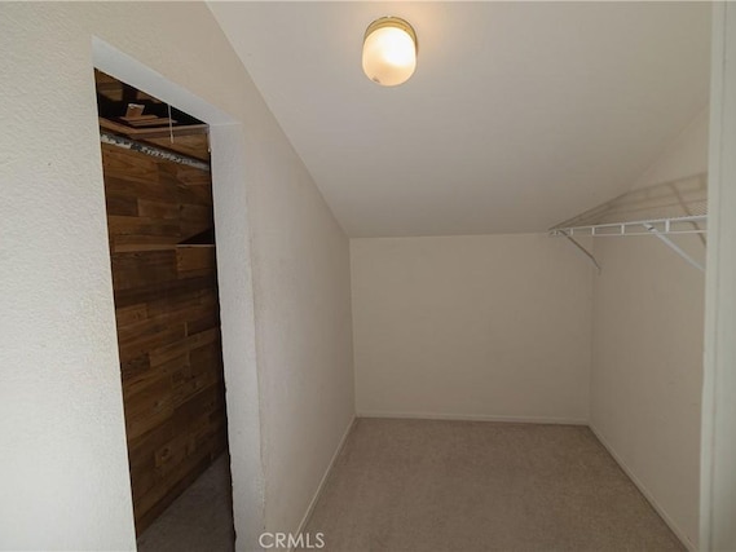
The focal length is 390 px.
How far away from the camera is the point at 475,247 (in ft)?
10.9

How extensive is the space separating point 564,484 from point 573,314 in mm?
1331

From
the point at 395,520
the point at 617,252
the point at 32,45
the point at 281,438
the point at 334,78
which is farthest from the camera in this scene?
the point at 617,252

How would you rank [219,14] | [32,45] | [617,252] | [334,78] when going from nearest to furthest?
1. [32,45]
2. [219,14]
3. [334,78]
4. [617,252]

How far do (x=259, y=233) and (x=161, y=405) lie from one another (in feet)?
4.43

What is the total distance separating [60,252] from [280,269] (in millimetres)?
1115

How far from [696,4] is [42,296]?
1.98 meters

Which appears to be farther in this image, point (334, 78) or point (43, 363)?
point (334, 78)

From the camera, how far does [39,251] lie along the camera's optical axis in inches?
27.2

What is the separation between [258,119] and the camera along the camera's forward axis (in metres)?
1.60

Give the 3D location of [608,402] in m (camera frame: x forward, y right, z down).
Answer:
(2.87, 1.78, 0.94)

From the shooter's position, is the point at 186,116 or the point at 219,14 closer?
the point at 219,14

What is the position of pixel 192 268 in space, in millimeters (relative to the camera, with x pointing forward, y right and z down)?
(2491, -1130, -50)

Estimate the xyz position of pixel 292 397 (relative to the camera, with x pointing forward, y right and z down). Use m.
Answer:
(1.99, -0.38, 0.62)

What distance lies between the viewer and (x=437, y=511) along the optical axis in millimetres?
2226

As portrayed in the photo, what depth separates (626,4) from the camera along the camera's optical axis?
127 centimetres

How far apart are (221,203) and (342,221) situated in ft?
5.23

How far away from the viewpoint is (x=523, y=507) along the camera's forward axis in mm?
2243

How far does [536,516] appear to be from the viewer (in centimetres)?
216

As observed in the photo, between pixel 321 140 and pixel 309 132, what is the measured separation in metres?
0.08

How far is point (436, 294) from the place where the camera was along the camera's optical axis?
11.1 feet

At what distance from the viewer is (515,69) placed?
151cm

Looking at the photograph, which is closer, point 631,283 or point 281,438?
point 281,438
